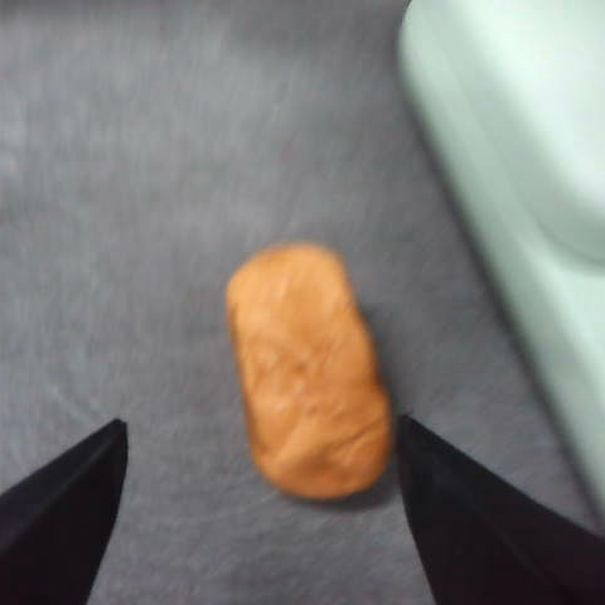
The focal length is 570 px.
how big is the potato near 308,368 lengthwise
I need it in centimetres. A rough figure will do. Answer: That's around 9 cm.
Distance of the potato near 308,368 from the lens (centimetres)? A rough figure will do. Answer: I'd say 18 cm.
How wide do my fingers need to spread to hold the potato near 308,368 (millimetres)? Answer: 45 mm wide.
